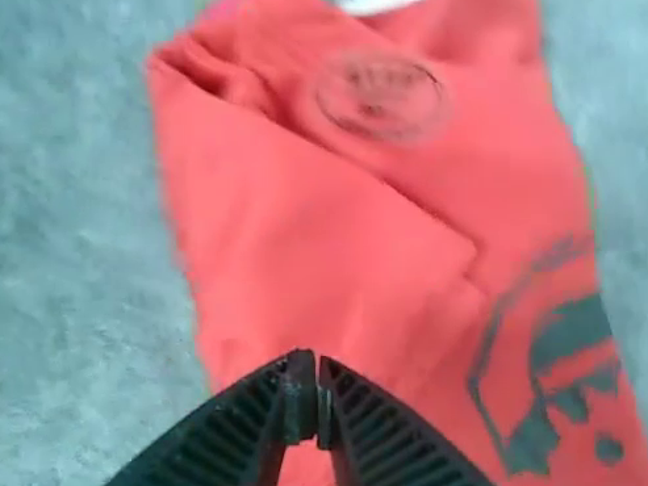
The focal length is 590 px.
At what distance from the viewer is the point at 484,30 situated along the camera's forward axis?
16.8 centimetres

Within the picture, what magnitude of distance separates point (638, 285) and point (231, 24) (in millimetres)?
150

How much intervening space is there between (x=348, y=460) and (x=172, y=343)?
103mm

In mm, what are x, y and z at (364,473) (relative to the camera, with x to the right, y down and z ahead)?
(6, 37, 93)

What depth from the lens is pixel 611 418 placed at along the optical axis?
0.655 ft

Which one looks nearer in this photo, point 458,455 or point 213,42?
point 458,455

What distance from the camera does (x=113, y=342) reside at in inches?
7.27

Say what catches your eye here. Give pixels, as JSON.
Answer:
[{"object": "red shirt", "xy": [368, 246]}]

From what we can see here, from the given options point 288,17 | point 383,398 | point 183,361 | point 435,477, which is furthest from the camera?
point 183,361

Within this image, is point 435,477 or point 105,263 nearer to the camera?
point 435,477

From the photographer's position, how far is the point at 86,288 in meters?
0.181

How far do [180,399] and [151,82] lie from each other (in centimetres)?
9.7

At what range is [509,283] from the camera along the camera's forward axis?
0.183m

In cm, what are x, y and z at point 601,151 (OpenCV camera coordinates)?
(8.7, -2.9, 18.3)

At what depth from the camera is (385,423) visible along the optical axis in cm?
10.5

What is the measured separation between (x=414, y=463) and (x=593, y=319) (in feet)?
0.405

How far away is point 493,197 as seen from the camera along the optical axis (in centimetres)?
17.7

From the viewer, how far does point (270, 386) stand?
119 millimetres
